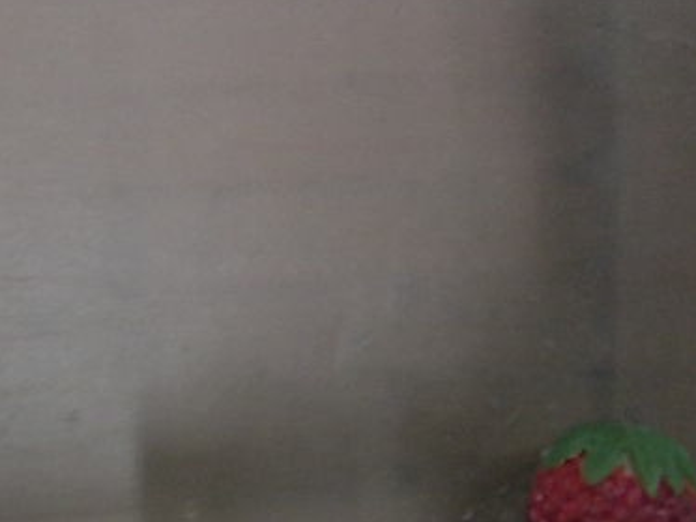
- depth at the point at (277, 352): 17.6 cm.
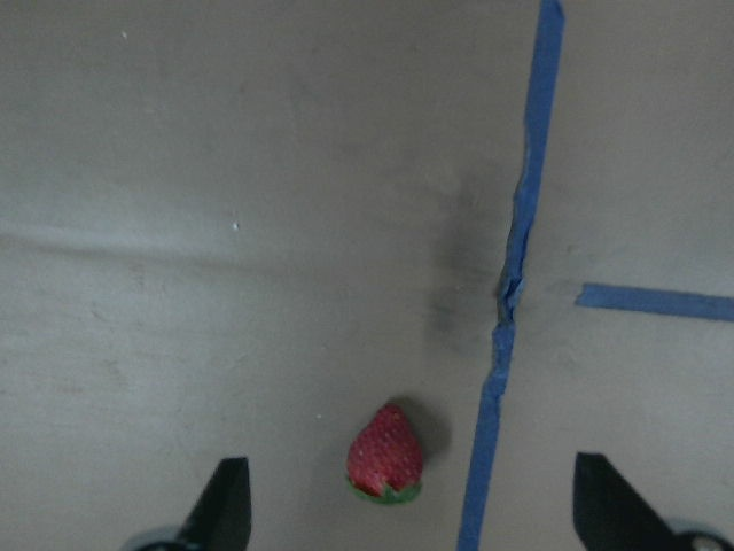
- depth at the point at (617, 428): 23.1 cm.
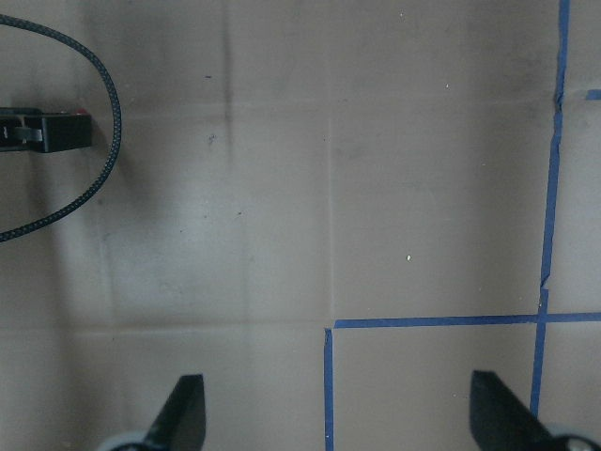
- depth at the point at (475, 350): 49.3 cm.
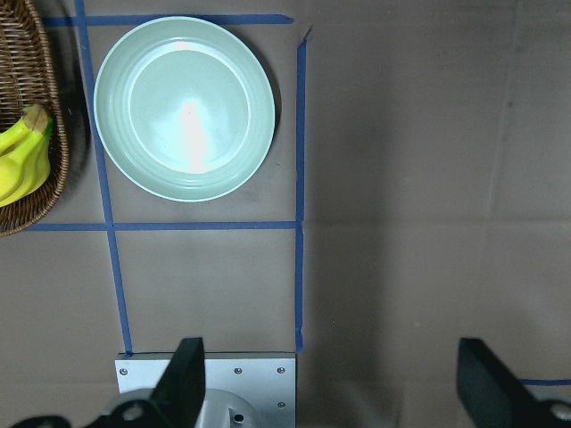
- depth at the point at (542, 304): 56.5 cm.
